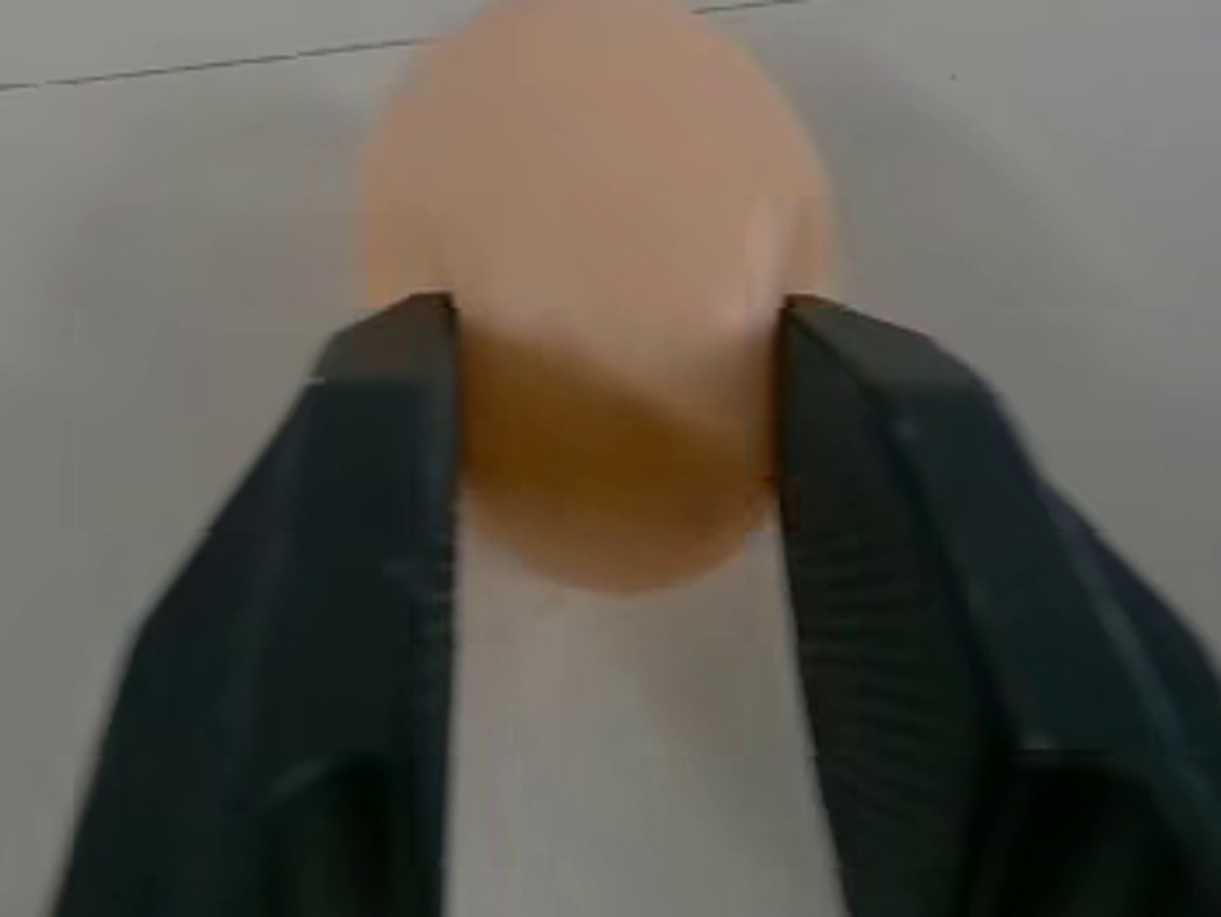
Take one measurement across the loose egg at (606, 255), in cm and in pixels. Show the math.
Actual size ≈ 4.2 cm
Edge pixels: (485, 12), (746, 535)
Size in the image = √((746 − 485)² + (535 − 12)²) = 585 px
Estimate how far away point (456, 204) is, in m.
0.094
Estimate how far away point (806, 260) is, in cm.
9.7
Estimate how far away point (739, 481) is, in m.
0.092
